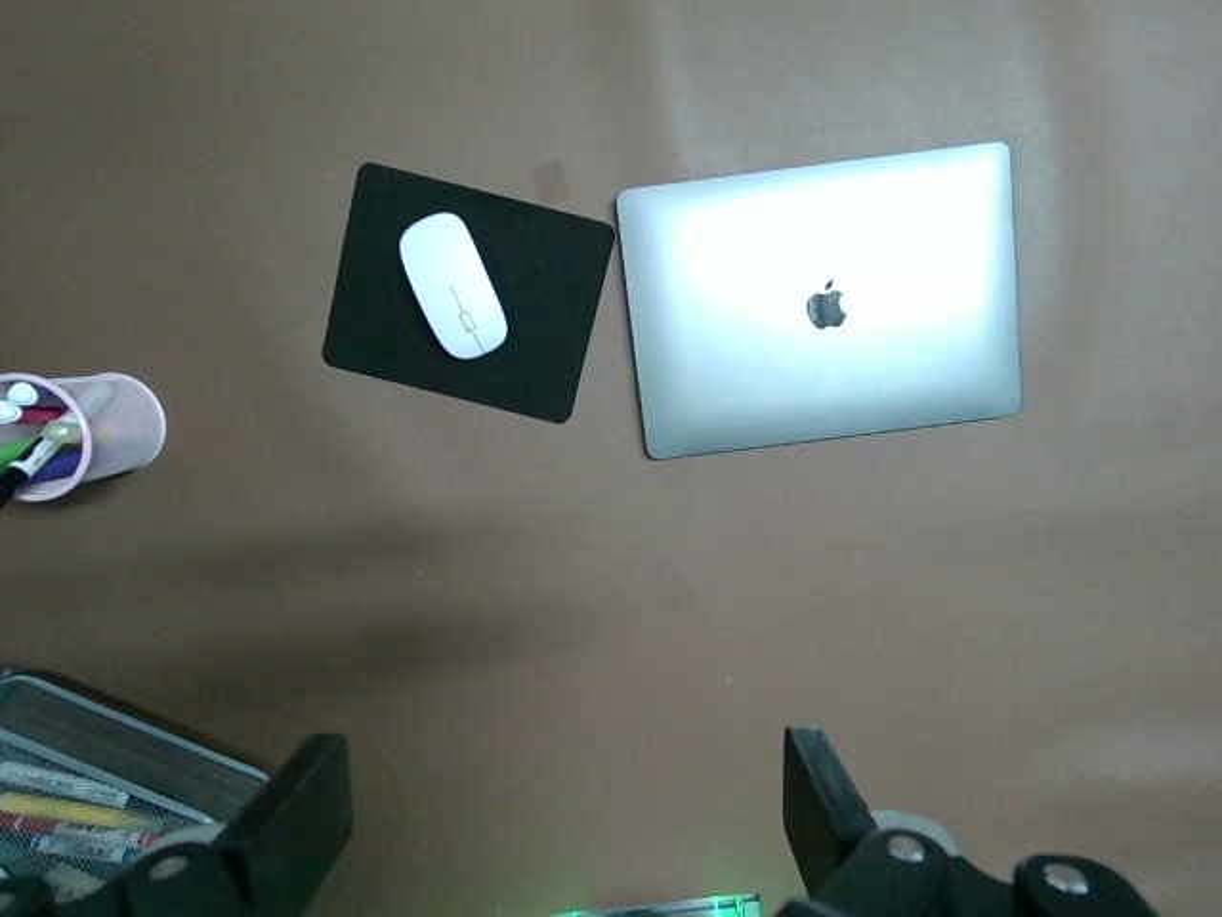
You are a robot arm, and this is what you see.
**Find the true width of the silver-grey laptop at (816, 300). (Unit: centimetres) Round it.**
About 21 cm.

